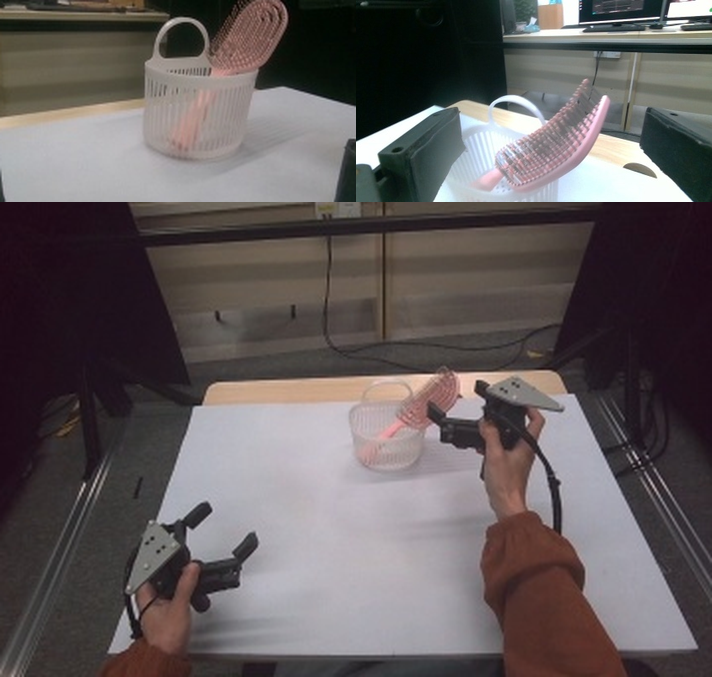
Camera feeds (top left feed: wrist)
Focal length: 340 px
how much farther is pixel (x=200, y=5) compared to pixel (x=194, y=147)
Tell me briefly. Close to 119.7 centimeters.
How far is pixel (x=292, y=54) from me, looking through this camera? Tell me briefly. About 141.0 centimeters.
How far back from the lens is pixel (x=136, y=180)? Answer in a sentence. It's about 31.5 centimeters away.
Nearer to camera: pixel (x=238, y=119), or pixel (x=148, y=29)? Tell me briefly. Pixel (x=238, y=119), by the look of it.
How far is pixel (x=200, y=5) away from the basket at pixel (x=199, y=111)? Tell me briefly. 128.5 centimeters
